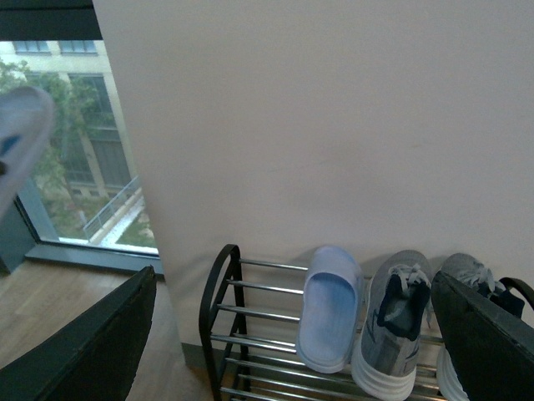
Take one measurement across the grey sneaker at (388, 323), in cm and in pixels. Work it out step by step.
Actual size ≈ 7.1 cm
Edges: (365, 319), (420, 329)
Size in the image = √((420 − 365)² + (329 − 319)²) = 56 px
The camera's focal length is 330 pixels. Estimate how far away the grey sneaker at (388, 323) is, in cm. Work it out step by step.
Distance = focal length × actual size / size in the image = 330 × 7.1 / 56 = 41.8 cm
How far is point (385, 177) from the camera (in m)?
0.540
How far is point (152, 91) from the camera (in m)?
0.539
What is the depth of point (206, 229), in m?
0.677
